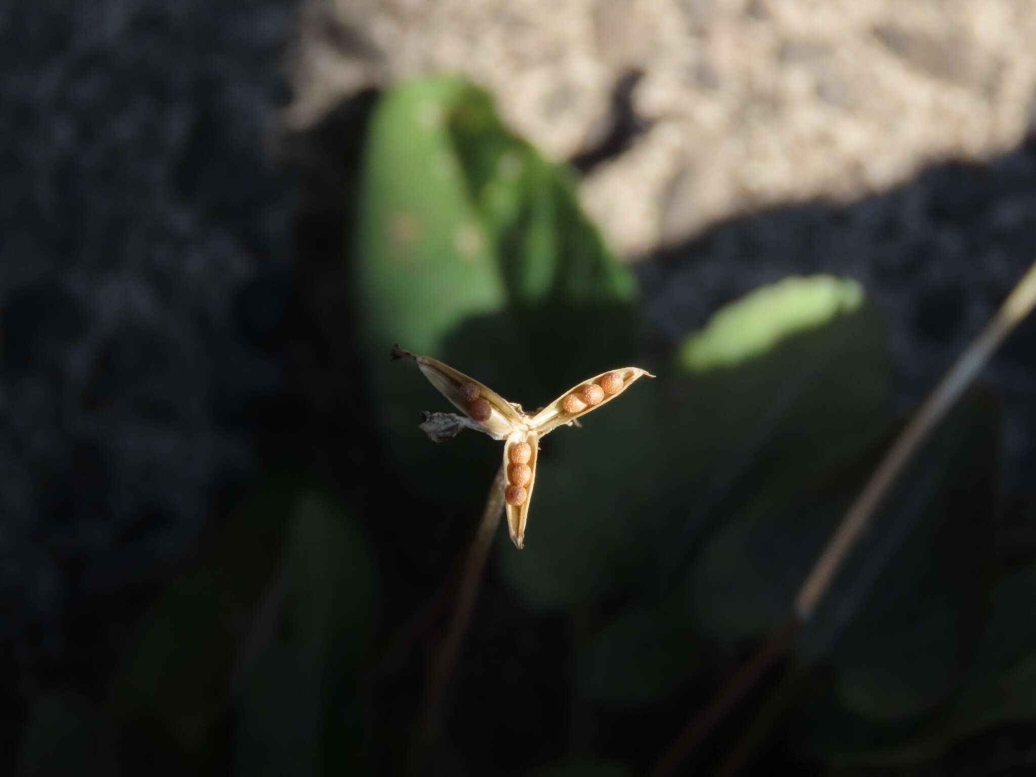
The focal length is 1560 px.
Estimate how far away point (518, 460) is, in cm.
9.5
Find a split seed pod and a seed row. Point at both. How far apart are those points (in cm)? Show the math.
Split seed pod: at (520, 423), depth ≈ 9.7 cm
Seed row: at (519, 473), depth ≈ 9.5 cm
Gap in the image plane ≈ 0.3 cm
Depth gap = 9.7 - 9.5 = 0.2 cm
Distance = √(gap in the image plane² + depth gap²) = √(0.3² + 0.2²) = 0.4 cm
